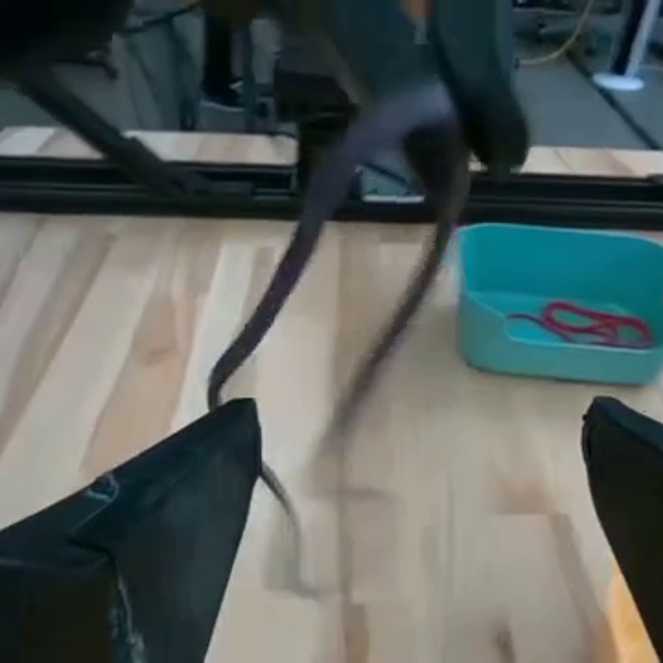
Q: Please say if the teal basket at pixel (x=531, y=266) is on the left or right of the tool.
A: Right
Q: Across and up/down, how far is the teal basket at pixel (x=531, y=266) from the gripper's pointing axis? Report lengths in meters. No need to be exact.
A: Right 0.10 m, down 0.06 m
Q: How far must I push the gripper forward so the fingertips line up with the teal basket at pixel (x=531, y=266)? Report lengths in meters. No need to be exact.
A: 0.34 m
